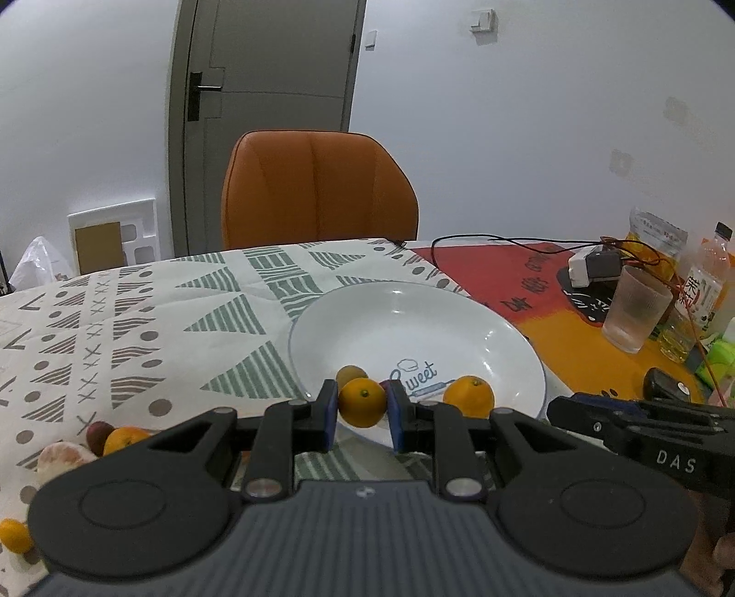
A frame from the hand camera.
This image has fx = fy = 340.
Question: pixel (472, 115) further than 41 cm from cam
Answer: Yes

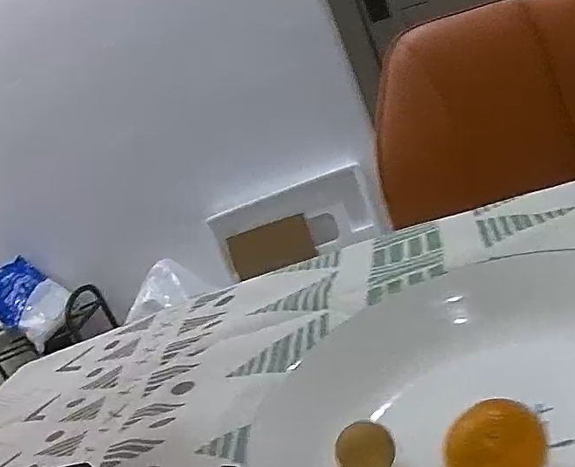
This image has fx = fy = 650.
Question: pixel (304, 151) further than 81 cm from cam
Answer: Yes

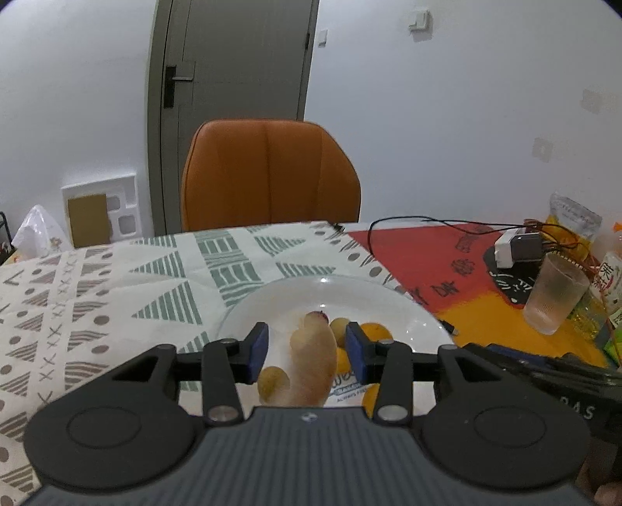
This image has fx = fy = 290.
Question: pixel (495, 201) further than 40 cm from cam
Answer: Yes

